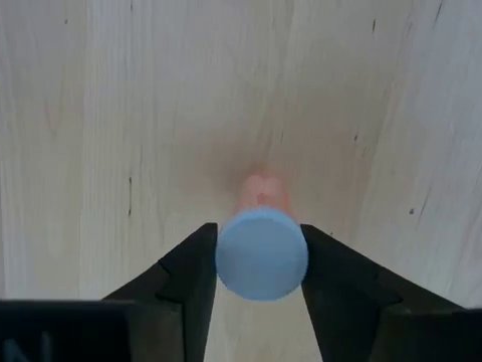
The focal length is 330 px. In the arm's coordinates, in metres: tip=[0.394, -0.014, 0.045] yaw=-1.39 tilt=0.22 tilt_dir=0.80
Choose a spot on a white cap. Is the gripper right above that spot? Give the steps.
White cap: at (262, 252)
Going straight down, the gripper lands at: (260, 240)
Offset right in the picture: about 0.001 m
Offset up in the picture: about 0.002 m
Picture right, in the arm's axes = (cos(yaw), sin(yaw)) = (cos(-1.39), sin(-1.39)) = (0.180, -0.984)
Picture up, in the arm's axes = (-sin(yaw), cos(yaw)) = (0.984, 0.180)
Move = offset right * picture right + offset up * picture up = 0.001 * (0.180, -0.984) + 0.002 * (0.984, 0.180) = (0.002, -0.001) m
New position = tip + move = (0.394, -0.014) + (0.002, -0.001) = (0.396, -0.015) m
Length of the move = sqrt(0.002^2 + (-0.001)^2) = 0.002 m
Lined up (within 0.02 m)? 0.002 < 0.02, so yes
